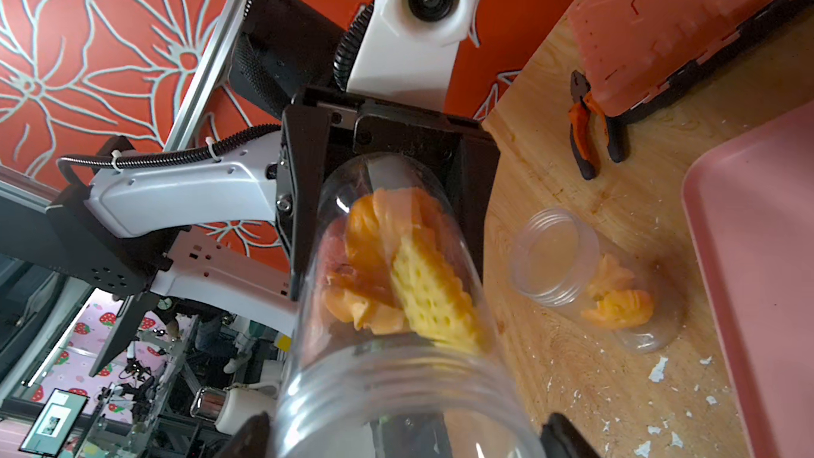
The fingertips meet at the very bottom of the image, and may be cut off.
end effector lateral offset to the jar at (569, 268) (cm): 10.3 right
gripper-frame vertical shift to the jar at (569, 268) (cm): 6.0 down
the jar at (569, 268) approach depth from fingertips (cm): 15.5
